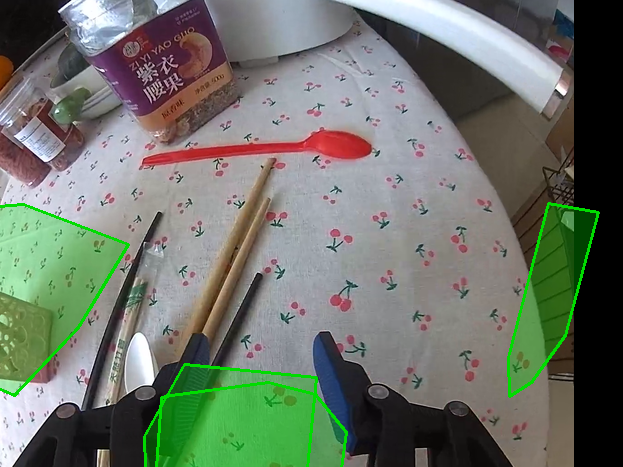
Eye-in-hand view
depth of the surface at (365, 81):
0.228 metres.
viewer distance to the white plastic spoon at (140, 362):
0.138 metres.
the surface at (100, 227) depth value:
0.202 metres.
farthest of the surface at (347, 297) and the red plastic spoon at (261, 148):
The red plastic spoon at (261, 148).
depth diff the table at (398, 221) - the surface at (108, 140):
-0.083 metres.
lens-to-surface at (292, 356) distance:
0.141 metres.
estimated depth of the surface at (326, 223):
0.174 metres.
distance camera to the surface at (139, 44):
0.139 metres.
